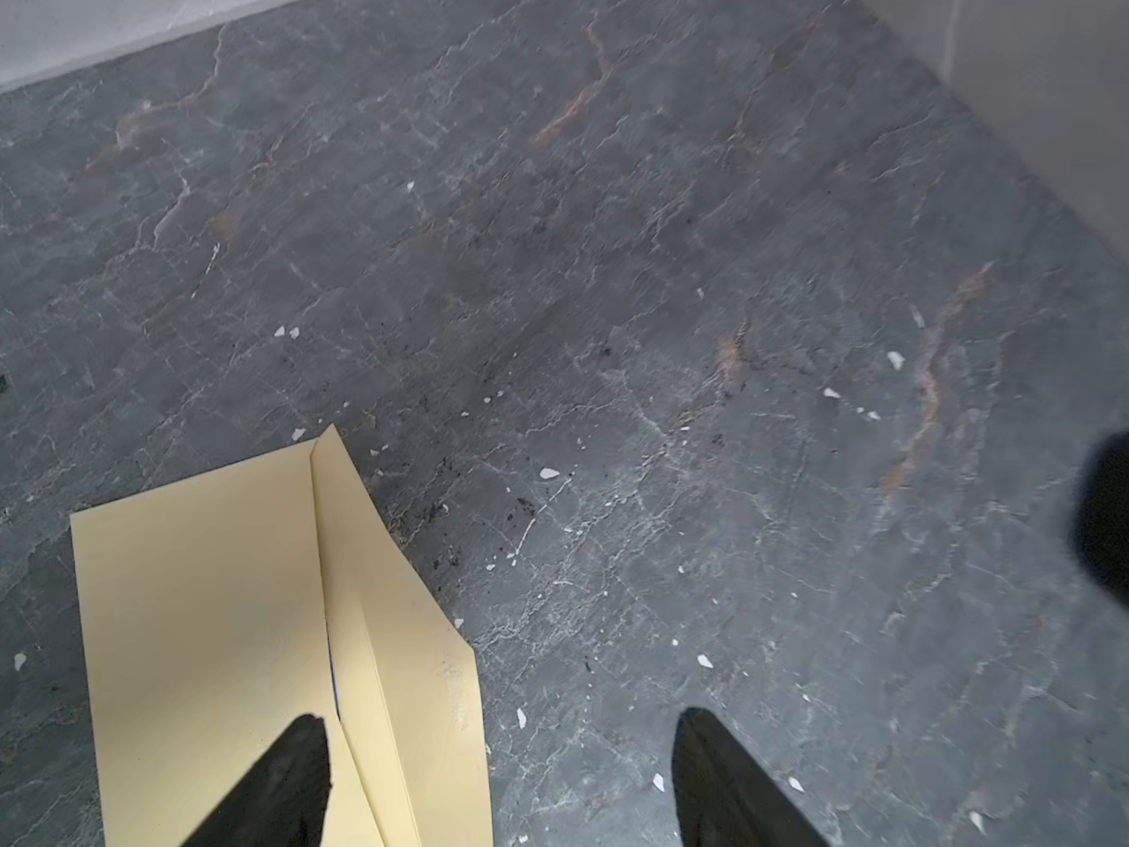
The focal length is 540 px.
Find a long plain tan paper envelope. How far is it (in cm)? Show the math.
Position in the image: (407, 685)
Edges: (339, 701), (477, 678)
Size in the image = sqrt((477 - 339)^2 + (701 - 678)^2) = 140 px
Real size: about 5.8 cm
Distance from the camera = focal length * real size / size in the image = 540 * 5.8 / 140 = 22.4 cm
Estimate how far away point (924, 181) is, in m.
0.346
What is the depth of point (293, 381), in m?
0.270
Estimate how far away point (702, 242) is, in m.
0.317
